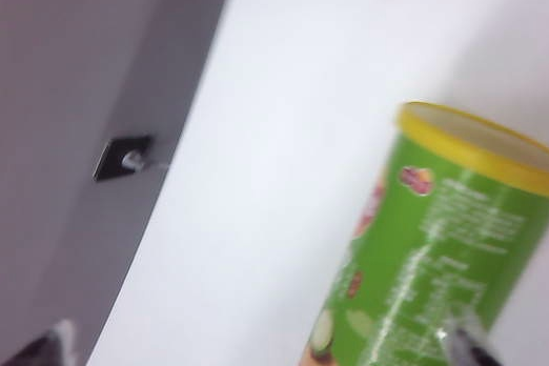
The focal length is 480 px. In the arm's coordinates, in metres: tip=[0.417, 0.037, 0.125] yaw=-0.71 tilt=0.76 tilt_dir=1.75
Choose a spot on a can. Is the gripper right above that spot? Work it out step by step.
Can: at (466, 198)
Going straight down, the gripper lands at: (424, 239)
Gap right in the picture ≈ 0.014 m
Gap up in the picture ≈ 0.016 m
Picture right, in the arm's axes = (cos(yaw), sin(yaw)) = (cos(-0.71), sin(-0.71)) = (0.758, -0.652)
Picture up, in the arm's axes = (-sin(yaw), cos(yaw)) = (0.652, 0.758)
Move = gap right * picture right + gap up * picture up = 0.014 * (0.758, -0.652) + 0.016 * (0.652, 0.758) = (0.021, 0.003) m
Target = tip + move = (0.417, 0.037) + (0.021, 0.003) = (0.438, 0.040) m
Length of the move = sqrt(0.021^2 + 0.003^2) = 0.021 m
Lined up (within 0.02 m)? 0.021 >= 0.02, so no
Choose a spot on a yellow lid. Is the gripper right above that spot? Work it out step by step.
Yellow lid: at (472, 142)
Going straight down, the gripper lands at: (424, 239)
Gap right in the picture ≈ 0.013 m
Gap up in the picture ≈ 0.035 m
Picture right, in the arm's axes = (cos(yaw), sin(yaw)) = (cos(-0.71), sin(-0.71)) = (0.758, -0.652)
Picture up, in the arm's axes = (-sin(yaw), cos(yaw)) = (0.652, 0.758)
Move = gap right * picture right + gap up * picture up = 0.013 * (0.758, -0.652) + 0.035 * (0.652, 0.758) = (0.033, 0.018) m
Target = tip + move = (0.417, 0.037) + (0.033, 0.018) = (0.450, 0.055) m
Length of the move = sqrt(0.033^2 + 0.018^2) = 0.038 m
Lined up (within 0.02 m)? 0.038 >= 0.02, so no
